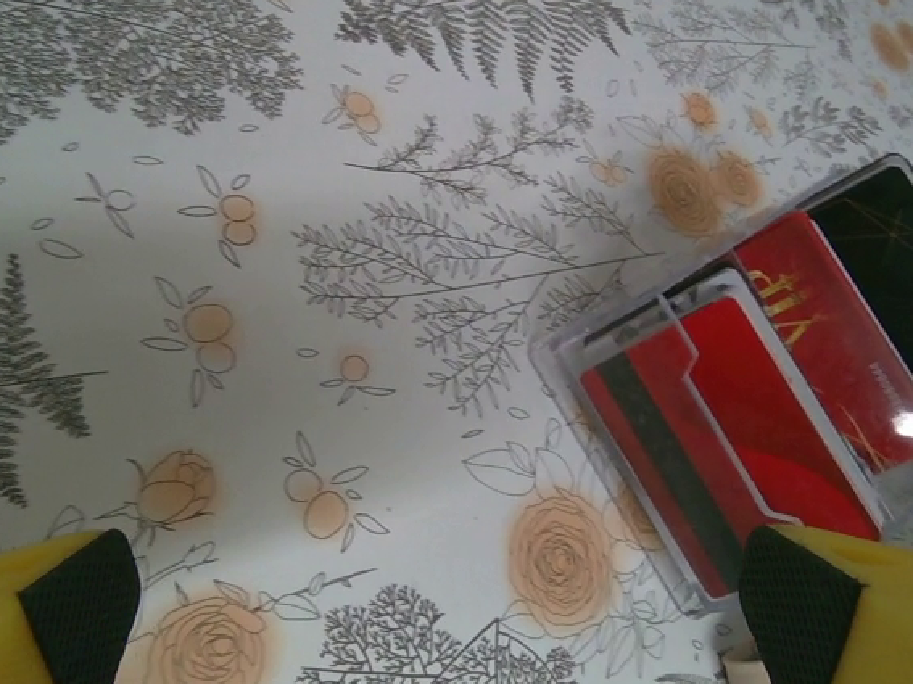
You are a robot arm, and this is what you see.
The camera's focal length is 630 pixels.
Depth-wise, along the approach, the glossy red credit cards at [727, 424] lies in front of the fingers by 0.090 m.
With respect to the gripper tips, the lateral displacement of the glossy red credit cards at [727, 424] is 0.090 m right.
